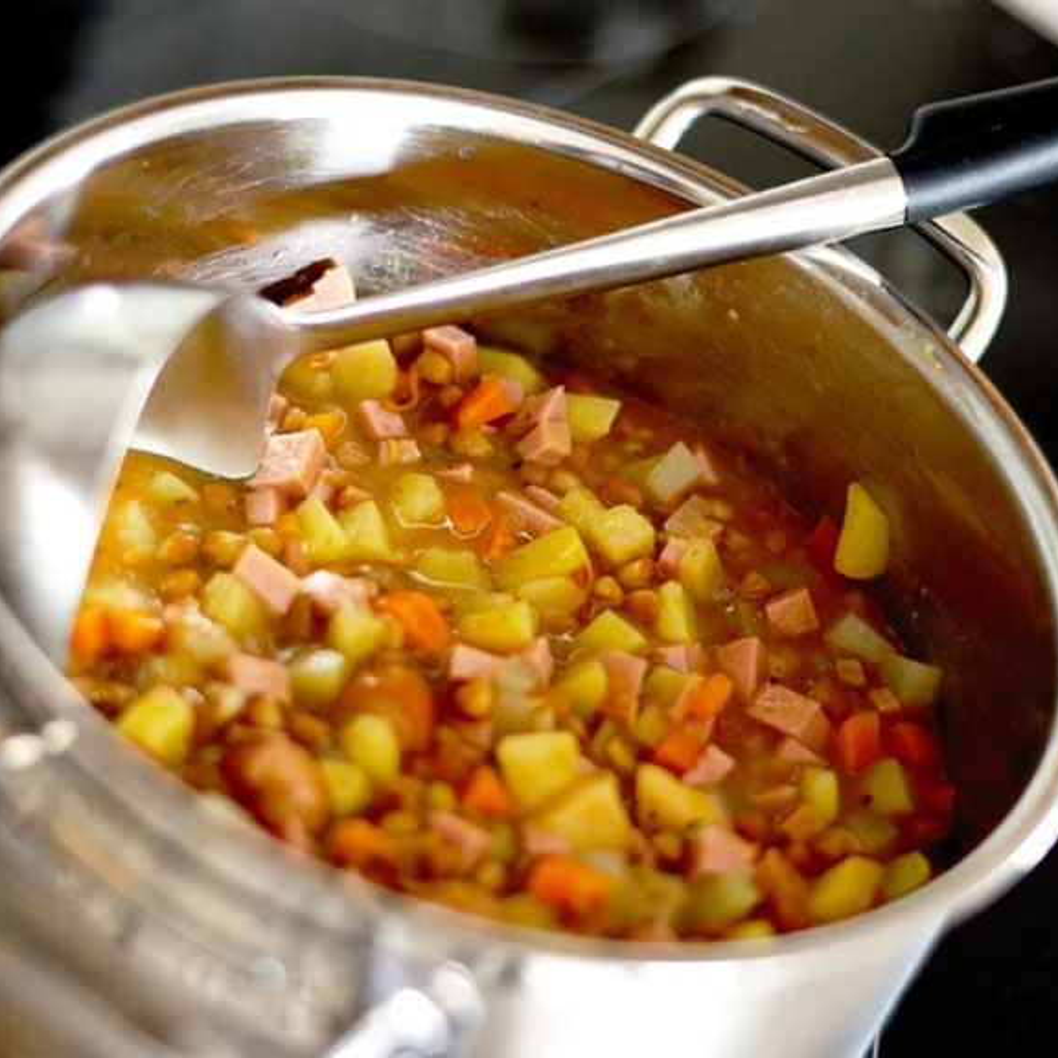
> Measure how far the pot side handle at [838, 153] and the spot at pixel [63, 92] are from each other. Give it in cm. Reply in plain English.
That's roughly 20.5 cm.
> the spot at pixel [63, 92] or the spot at pixel [392, 644] nearer to camera
Reply in plain English.
the spot at pixel [392, 644]
> what is distance of the pot side handle at [838, 153] to the camera
Give it in cm. Reply in plain English.
Approximately 64.4 cm.
> How far from the camera would you say the spot at pixel [354, 714] is? Give it in cm. Reply in plain English.
It's 61.3 cm away.
> Estimate the distance from the camera to the spot at pixel [429, 517]. Give it in cm. Reply in plain English.
67.3 cm, roughly.
> what's the real distance the spot at pixel [392, 644] to the spot at pixel [429, 517]
Give it in cm. Reply in plain English.
Best guess: 4.6 cm.
